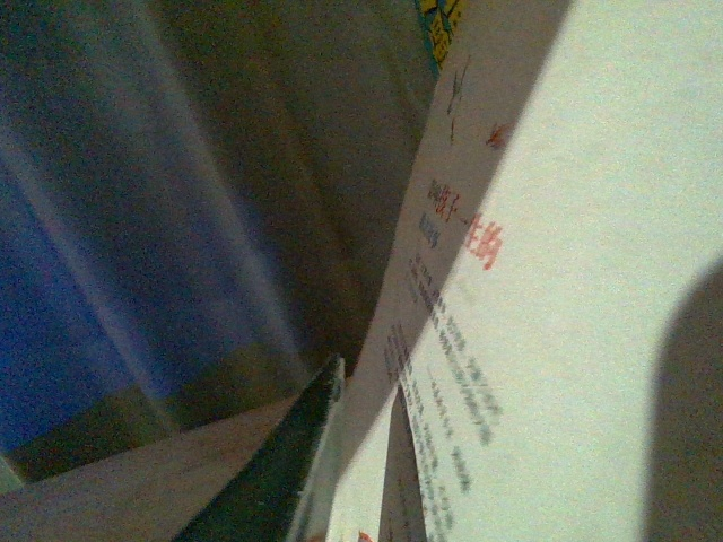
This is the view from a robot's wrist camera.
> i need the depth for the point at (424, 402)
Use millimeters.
91 mm.
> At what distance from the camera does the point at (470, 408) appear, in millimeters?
76 mm.
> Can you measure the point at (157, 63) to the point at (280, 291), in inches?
8.1 in.
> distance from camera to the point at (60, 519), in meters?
0.287 m.
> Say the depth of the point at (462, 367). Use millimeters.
81 mm.
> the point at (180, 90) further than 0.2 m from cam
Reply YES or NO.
YES.
